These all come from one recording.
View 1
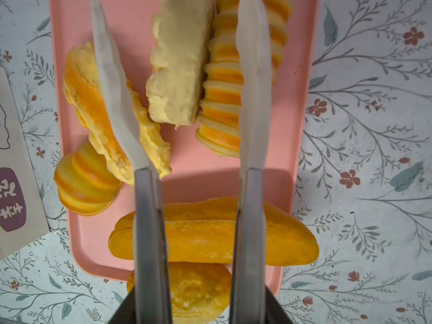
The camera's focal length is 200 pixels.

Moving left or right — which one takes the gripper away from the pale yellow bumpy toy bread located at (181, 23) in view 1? right
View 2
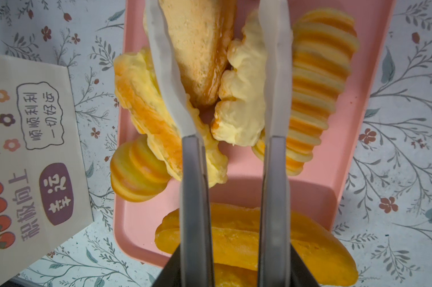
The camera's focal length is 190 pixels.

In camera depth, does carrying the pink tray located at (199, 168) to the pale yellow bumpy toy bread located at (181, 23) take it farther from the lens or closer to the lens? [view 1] closer
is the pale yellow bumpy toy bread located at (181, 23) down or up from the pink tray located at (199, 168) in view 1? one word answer up
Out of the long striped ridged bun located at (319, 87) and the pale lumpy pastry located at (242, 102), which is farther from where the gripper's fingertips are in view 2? long striped ridged bun
